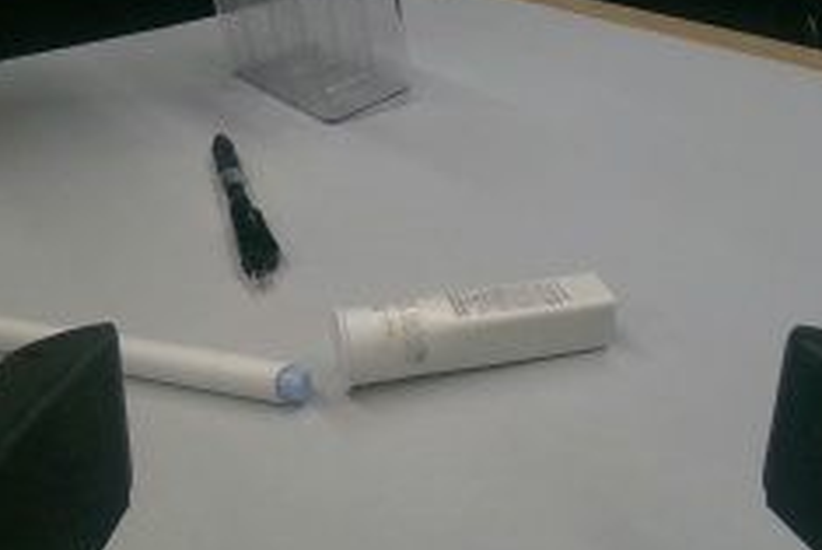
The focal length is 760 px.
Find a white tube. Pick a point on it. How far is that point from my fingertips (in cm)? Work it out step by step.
Where the fingertips would meet: at (423, 370), depth ≈ 11.2 cm
White tube: at (501, 324), depth ≈ 23.5 cm
Ahead = object depth - fingertip depth = 23.5 - 11.2 = 12.3 cm
Right of the fingertips ≈ 3.4 cm
Down from the fingertips ≈ -0.5 cm
Total distance = √(ahead² + right² + down²) = √(12.3² + 3.4² + (-0.5)²) = 12.8 cm
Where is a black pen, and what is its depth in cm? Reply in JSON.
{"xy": [253, 232], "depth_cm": 31.0}
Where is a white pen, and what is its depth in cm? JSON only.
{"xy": [180, 366], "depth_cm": 24.2}
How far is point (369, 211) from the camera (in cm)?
34.0
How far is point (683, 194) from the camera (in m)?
0.33
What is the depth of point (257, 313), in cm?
28.0
